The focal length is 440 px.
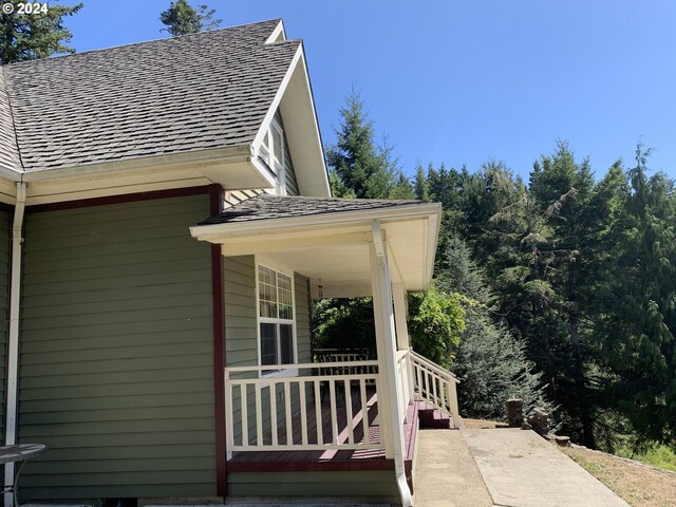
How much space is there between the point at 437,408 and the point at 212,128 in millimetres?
6547

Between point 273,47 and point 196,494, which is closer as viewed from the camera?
point 196,494

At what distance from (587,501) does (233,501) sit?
11.0ft

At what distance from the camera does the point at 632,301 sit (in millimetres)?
18547

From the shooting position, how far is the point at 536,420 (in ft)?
28.0

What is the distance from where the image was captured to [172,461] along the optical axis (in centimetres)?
427

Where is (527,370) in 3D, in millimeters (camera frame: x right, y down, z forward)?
(7202, 4434, 16875)

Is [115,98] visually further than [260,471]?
Yes

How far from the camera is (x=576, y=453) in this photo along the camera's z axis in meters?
6.89

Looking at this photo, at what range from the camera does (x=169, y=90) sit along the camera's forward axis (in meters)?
5.96

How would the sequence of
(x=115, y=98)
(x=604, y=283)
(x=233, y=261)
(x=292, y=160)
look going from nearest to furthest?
1. (x=233, y=261)
2. (x=115, y=98)
3. (x=292, y=160)
4. (x=604, y=283)

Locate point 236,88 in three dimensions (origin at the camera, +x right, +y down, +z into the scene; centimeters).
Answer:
(-128, -208, 559)

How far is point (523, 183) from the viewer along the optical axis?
27.6 m

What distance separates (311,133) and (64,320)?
5.16 m

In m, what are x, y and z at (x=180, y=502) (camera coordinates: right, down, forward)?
(-1.49, 2.35, 4.20)

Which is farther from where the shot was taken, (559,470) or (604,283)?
(604,283)

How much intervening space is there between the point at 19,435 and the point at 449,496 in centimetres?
435

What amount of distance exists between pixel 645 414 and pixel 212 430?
1909 centimetres

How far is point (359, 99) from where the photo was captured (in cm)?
2384

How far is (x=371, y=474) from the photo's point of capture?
13.2 feet

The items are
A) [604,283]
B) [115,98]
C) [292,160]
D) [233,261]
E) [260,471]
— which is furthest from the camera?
[604,283]

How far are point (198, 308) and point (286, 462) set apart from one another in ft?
5.59

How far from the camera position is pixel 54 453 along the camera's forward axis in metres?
4.48
